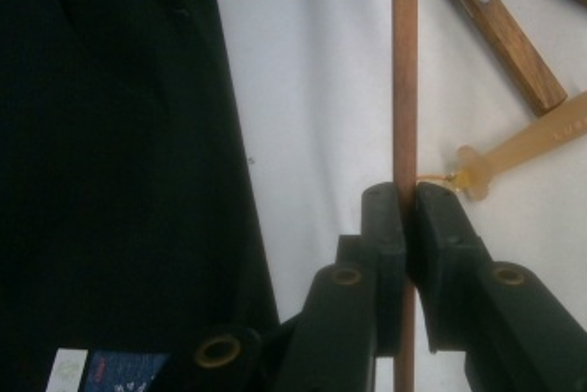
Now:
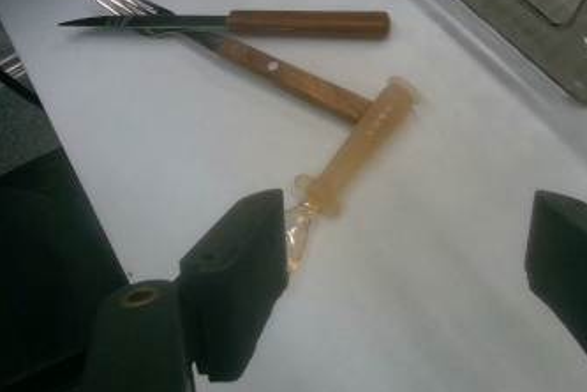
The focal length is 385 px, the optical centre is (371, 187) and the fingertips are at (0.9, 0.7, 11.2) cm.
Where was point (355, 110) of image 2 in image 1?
[547, 97]
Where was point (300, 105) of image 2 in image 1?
[489, 56]
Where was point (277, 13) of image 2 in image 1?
out of view
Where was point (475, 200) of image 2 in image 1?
out of view
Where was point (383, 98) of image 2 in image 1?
[585, 100]
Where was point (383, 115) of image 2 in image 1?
[579, 124]
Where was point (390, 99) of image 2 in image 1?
out of view
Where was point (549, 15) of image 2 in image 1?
out of view
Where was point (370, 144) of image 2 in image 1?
[546, 145]
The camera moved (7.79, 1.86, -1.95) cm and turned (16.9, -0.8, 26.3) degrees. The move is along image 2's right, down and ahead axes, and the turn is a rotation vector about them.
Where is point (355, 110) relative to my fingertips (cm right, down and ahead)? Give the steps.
Match in image 1: (547, 97)
Lens distortion: small
Corrected for the turn = (547, 97) rotated by (-16.9, 0.8, -26.3) degrees = (513, 142)
Disparity in x = 513 − 355 = 158 px
Pixels from centre = 513 − 371 = 142 px
Depth = (focal length × move right − pixels from centre × move ahead) ÷ disparity = (385 × 7.79 − 142 × (-1.95)) ÷ 158 = (2999.15 − (-276.9)) ÷ 158 = 3276.05 ÷ 158 = 20.7 cm
Right of the camera = (x − centre x) × depth ÷ focal length = (355 − 371) × 20.7 ÷ 385 = -0.9 cm
Down from the camera = (y − centre y) × depth ÷ focal length = (110 − 187) × 20.7 ÷ 385 = -4.1 cm
Offset = (right, down, depth) − fingertips = (-0.9, -4.1, 20.7) − (0.9, 0.7, 11.2) = (-1.8, -4.8, 9.5) cm
Between the fingers? no
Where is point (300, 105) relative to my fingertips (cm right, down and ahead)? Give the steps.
Match in image 1: (489, 56)
Lens distortion: small
Corrected for the turn = (489, 56) rotated by (-16.9, 0.8, -26.3) degrees = (445, 134)
Disparity in x = 445 − 300 = 145 px
Pixels from centre = 445 − 371 = 74 px
Depth = (focal length × move right − pixels from centre × move ahead) ÷ disparity = (385 × 7.79 − 74 × (-1.95)) ÷ 145 = (2999.15 − (-144.3)) ÷ 145 = 3143.45 ÷ 145 = 21.7 cm
Right of the camera = (x − centre x) × depth ÷ focal length = (300 − 371) × 21.7 ÷ 385 = -4.0 cm
Down from the camera = (y − centre y) × depth ÷ focal length = (105 − 187) × 21.7 ÷ 385 = -4.6 cm
Offset = (right, down, depth) − fingertips = (-4.0, -4.6, 21.7) − (0.9, 0.7, 11.2) = (-4.9, -5.3, 10.5) cm
Between the fingers? no
